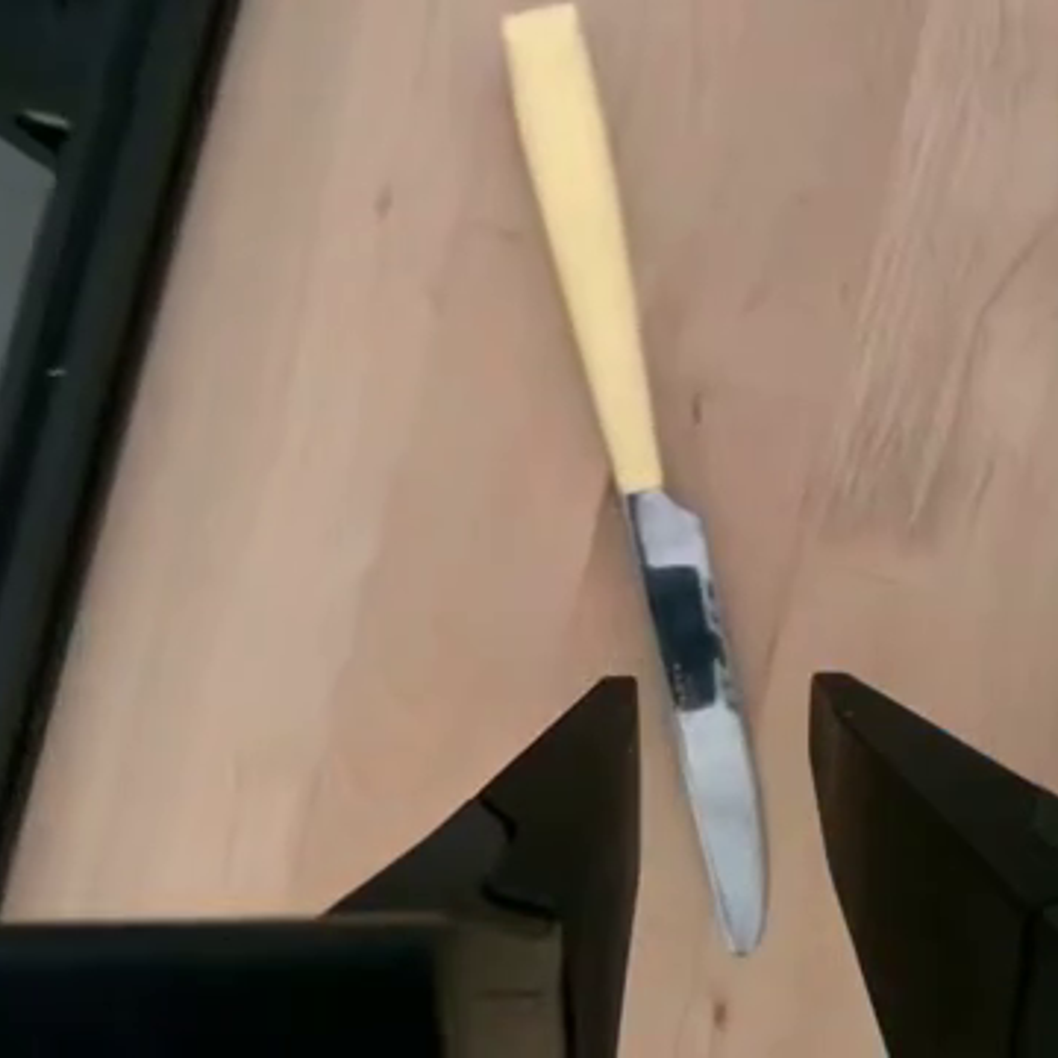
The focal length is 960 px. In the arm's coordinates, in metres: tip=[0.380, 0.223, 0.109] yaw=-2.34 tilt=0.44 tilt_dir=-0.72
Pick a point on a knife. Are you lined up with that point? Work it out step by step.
Knife: at (665, 559)
Where the gripper would land: (685, 668)
Gap right in the picture ≈ -0.005 m
Gap up in the picture ≈ 0.025 m
Picture right, in the arm's axes = (cos(yaw), sin(yaw)) = (cos(-2.34), sin(-2.34)) = (-0.696, -0.718)
Picture up, in the arm's axes = (-sin(yaw), cos(yaw)) = (0.718, -0.696)
Move = gap right · picture right + gap up · picture up = -0.005 · (-0.696, -0.718) + 0.025 · (0.718, -0.696) = (0.021, -0.014) m
New position = tip + move = (0.380, 0.223) + (0.021, -0.014) = (0.401, 0.209) m
Distance to move = √(0.021² + (-0.014)²) = 0.025 m
Lined up (within 0.02 m)? 0.025 ≥ 0.02, so no
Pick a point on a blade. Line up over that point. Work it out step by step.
Blade: at (703, 683)
Where the gripper would land: (685, 668)
Gap right in the picture ≈ 0.004 m
Gap up in the picture ≈ -0.003 m
Picture right, in the arm's axes = (cos(yaw), sin(yaw)) = (cos(-2.34), sin(-2.34)) = (-0.696, -0.718)
Picture up, in the arm's axes = (-sin(yaw), cos(yaw)) = (0.718, -0.696)
Move = gap right · picture right + gap up · picture up = 0.004 · (-0.696, -0.718) + (-0.003) · (0.718, -0.696) = (-0.005, -0.001) m
New position = tip + move = (0.380, 0.223) + (-0.005, -0.001) = (0.375, 0.222) m
Distance to move = √((-0.005)² + (-0.001)²) = 0.005 m
Lined up already (within 0.02 m)? 0.005 < 0.02, so yes
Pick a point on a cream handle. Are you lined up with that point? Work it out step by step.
Cream handle: at (580, 239)
Where the gripper would land: (685, 668)
Gap right in the picture ≈ -0.024 m
Gap up in the picture ≈ 0.097 m
Picture right, in the arm's axes = (cos(yaw), sin(yaw)) = (cos(-2.34), sin(-2.34)) = (-0.696, -0.718)
Picture up, in the arm's axes = (-sin(yaw), cos(yaw)) = (0.718, -0.696)
Move = gap right · picture right + gap up · picture up = -0.024 · (-0.696, -0.718) + 0.097 · (0.718, -0.696) = (0.086, -0.050) m
New position = tip + move = (0.380, 0.223) + (0.086, -0.050) = (0.466, 0.173) m
Distance to move = √(0.086² + (-0.050)²) = 0.099 m
Lined up (within 0.02 m)? 0.099 ≥ 0.02, so no
